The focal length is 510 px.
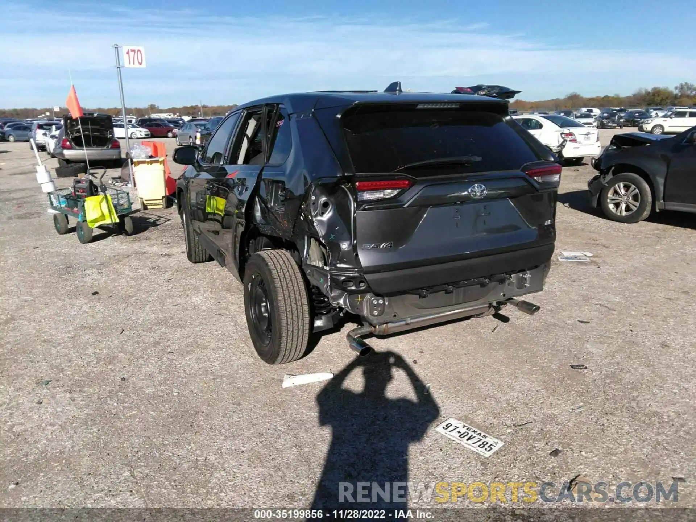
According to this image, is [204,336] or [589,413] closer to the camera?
[589,413]

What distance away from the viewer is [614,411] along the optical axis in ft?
10.4

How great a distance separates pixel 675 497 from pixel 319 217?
7.53ft

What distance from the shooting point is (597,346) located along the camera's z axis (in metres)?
4.04

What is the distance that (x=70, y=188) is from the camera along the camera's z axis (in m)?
8.72

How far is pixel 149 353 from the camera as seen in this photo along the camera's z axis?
13.4ft

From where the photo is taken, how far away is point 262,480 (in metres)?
2.66

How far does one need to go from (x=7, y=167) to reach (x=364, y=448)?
21.1m

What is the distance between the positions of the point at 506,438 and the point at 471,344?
47.8 inches

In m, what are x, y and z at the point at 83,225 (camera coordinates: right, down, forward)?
(-3.80, -0.51, 7.39)

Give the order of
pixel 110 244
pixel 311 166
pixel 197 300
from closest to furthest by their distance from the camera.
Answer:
pixel 311 166, pixel 197 300, pixel 110 244

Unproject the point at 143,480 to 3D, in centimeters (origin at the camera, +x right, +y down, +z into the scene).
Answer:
(-106, 114, 267)

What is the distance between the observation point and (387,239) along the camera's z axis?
9.67 feet

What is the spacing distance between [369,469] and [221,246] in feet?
8.84

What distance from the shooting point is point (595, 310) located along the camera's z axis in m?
4.77

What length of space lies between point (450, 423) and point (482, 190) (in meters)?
1.43

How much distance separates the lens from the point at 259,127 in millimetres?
4188

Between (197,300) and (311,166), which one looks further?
(197,300)

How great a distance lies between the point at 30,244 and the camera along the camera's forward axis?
762cm

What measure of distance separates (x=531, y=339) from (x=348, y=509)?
2.32 m

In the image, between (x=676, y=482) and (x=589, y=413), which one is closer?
(x=676, y=482)

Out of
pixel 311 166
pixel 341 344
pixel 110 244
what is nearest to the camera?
pixel 311 166

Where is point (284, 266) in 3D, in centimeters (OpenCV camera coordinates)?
(-44, 4, 353)
